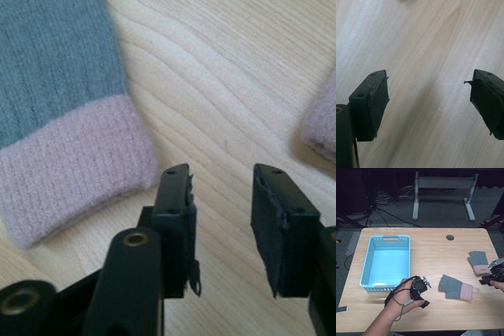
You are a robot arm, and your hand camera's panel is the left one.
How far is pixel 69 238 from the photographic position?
162mm

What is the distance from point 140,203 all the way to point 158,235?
0.296 ft

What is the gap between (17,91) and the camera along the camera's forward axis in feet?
0.60

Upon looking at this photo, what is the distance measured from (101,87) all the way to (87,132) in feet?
0.09

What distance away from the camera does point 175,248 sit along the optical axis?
0.07 metres

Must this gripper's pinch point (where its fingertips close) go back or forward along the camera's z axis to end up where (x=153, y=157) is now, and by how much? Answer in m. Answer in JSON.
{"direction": "forward", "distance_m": 0.049}

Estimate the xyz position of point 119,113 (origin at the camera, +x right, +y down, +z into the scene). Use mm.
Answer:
(-26, -29, 169)

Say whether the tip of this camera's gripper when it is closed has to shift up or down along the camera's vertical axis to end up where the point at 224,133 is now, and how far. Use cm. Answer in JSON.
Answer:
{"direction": "up", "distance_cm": 2.5}

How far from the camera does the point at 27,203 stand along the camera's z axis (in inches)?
6.28

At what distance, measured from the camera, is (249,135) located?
15.9cm

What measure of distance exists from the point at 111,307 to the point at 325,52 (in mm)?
171

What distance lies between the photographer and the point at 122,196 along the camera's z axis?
0.528 feet

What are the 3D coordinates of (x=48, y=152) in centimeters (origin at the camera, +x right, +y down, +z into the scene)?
(-6.3, -0.9, 16.8)

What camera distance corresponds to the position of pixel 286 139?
15.6 centimetres

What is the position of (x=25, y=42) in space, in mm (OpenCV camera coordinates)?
(-85, -76, 192)

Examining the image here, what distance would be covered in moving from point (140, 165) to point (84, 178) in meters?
0.03

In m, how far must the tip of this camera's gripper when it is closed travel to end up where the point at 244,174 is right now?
0.05

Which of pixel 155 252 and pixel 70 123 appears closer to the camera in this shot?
pixel 155 252

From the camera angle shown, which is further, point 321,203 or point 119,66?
point 119,66

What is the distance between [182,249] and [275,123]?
0.355 feet

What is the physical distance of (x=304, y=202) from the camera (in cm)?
7.4

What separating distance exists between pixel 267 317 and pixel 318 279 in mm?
85

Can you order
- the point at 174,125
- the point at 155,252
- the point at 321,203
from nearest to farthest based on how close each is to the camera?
the point at 155,252 → the point at 321,203 → the point at 174,125

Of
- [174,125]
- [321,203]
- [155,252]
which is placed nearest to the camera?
[155,252]

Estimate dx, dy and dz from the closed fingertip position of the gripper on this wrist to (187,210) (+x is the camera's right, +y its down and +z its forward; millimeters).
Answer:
(-14, 5, -33)

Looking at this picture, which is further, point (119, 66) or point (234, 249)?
point (119, 66)

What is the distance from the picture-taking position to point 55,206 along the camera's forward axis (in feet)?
0.52
